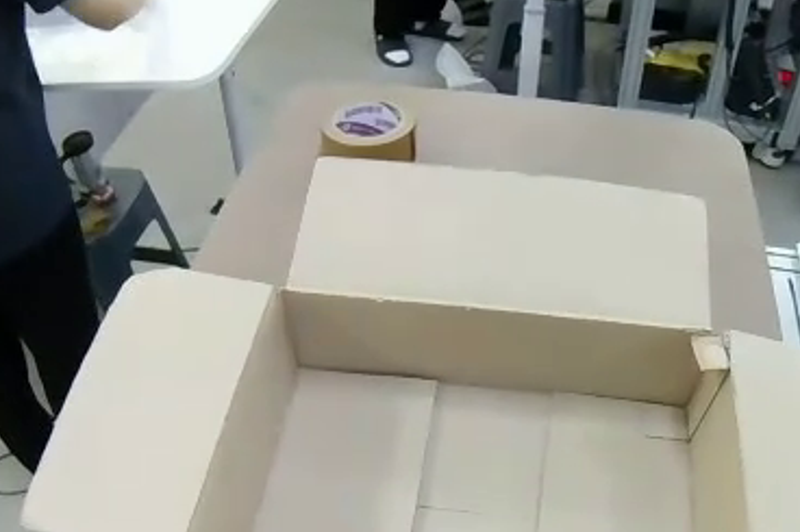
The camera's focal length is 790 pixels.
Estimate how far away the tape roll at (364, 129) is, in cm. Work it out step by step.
True size ≈ 10.2 cm
Opposite edges: (322, 131), (414, 131)
Size in the image = 414 - 322 = 92 px
Depth = focal length · true size / size in the image = 790 · 10.2 / 92 = 87.6 cm
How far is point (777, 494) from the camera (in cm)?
50.6
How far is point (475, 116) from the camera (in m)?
0.95
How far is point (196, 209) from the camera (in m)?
2.18
